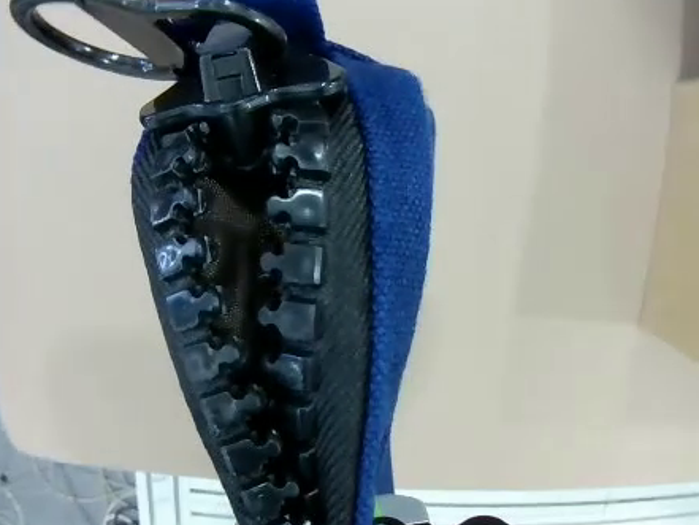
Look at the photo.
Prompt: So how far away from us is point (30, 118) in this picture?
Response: roughly 13.6 inches

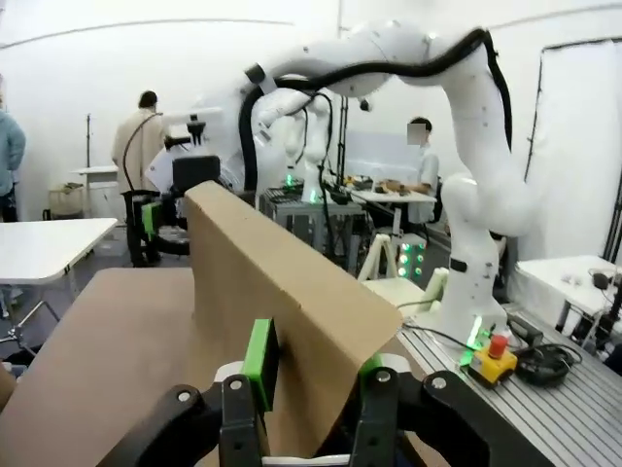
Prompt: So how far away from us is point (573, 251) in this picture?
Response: roughly 81.4 inches

